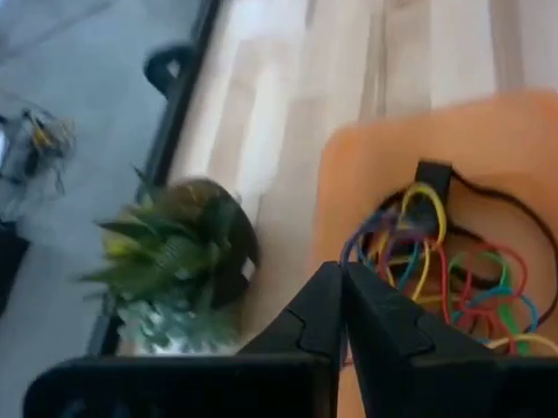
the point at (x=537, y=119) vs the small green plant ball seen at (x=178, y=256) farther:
The small green plant ball seen at (x=178, y=256).
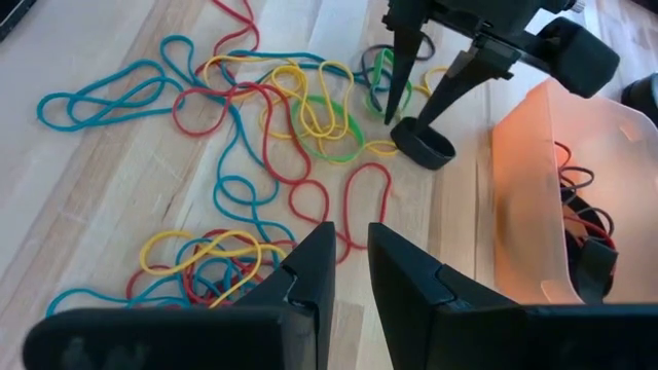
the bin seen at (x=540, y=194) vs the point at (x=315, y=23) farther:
The point at (x=315, y=23).
